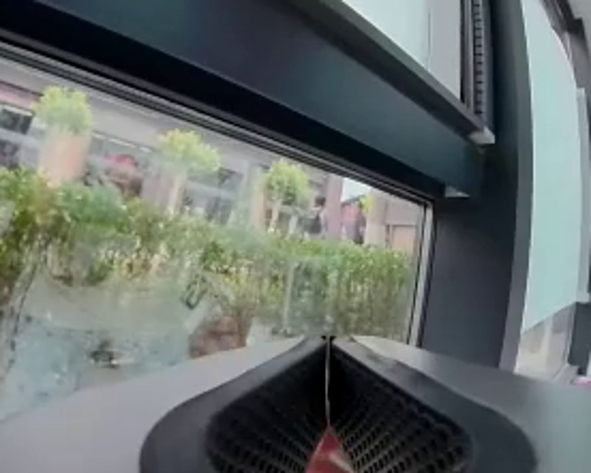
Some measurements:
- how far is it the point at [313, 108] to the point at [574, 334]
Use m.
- 1.986 meters
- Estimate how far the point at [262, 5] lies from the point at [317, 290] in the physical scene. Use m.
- 0.278 meters
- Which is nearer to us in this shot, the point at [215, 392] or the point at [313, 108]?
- the point at [215, 392]
